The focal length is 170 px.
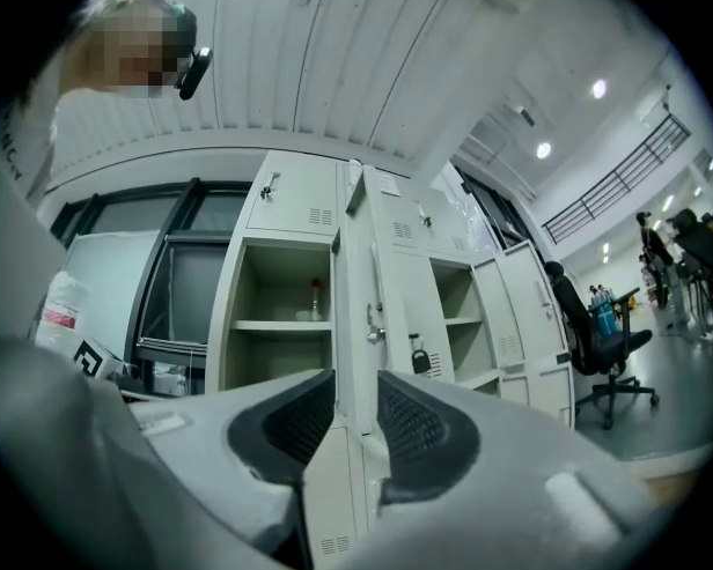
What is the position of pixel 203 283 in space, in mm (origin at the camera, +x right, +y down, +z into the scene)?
(-1147, -5, 1052)

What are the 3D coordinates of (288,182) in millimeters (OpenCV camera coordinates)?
(-239, -365, 539)

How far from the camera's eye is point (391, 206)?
65.0cm

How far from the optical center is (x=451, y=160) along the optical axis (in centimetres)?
337.4

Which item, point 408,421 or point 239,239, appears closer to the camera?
point 408,421

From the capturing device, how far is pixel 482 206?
293.6 centimetres

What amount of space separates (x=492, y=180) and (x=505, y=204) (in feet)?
2.451

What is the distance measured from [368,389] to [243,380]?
447mm

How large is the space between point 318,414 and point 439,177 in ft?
9.156

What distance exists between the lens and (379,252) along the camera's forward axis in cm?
19.5

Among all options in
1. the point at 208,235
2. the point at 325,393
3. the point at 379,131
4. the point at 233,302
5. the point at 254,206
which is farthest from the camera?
the point at 379,131

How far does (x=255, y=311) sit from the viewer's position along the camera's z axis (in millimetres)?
634

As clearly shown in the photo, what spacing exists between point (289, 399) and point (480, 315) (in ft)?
2.693

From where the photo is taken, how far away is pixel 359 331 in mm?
263

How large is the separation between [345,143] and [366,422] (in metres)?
2.023

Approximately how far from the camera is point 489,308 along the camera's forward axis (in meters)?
0.601

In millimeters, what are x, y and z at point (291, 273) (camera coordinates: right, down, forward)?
(-254, -45, 651)

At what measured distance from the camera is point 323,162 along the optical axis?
644 mm

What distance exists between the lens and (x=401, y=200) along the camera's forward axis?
0.690 m

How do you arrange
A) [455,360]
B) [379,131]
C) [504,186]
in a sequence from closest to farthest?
[455,360]
[379,131]
[504,186]

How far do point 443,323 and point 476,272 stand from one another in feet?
1.121

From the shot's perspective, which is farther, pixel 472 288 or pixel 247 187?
pixel 247 187

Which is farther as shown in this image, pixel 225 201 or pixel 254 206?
pixel 225 201
